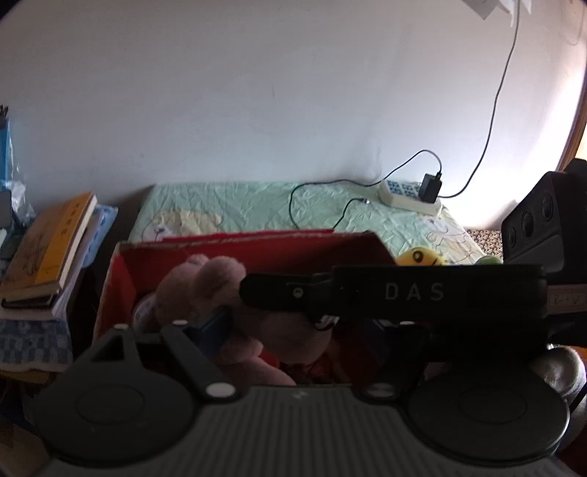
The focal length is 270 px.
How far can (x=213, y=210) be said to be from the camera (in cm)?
52.7

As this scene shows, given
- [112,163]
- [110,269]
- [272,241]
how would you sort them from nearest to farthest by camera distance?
[110,269] → [272,241] → [112,163]

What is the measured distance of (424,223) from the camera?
62.2 centimetres

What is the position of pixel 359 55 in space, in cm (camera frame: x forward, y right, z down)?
(50.1, 12.9, -42.5)

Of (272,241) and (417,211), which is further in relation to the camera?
(417,211)

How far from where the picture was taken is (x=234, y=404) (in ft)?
0.18

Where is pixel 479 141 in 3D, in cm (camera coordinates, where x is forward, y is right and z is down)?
(72.5, 58.9, -34.0)

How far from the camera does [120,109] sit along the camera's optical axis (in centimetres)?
44.2

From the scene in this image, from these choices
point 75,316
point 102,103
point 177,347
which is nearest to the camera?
point 177,347

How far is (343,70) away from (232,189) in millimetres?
375

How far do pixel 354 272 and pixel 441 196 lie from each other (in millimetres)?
883

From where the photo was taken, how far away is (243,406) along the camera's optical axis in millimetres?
53

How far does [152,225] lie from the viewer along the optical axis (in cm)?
46.0

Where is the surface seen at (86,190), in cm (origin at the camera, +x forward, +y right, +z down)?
(52.1, -54.9, -13.4)

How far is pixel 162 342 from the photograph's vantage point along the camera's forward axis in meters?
0.08

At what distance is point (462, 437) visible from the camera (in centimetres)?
3.9

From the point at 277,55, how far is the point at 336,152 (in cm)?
28.2

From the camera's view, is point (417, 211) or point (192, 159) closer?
point (192, 159)

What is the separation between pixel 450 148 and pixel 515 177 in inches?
18.35

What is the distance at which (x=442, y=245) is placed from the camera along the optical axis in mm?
559

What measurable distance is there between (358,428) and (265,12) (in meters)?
0.62

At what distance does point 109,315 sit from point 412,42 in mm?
763

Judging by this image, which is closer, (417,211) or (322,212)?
(322,212)
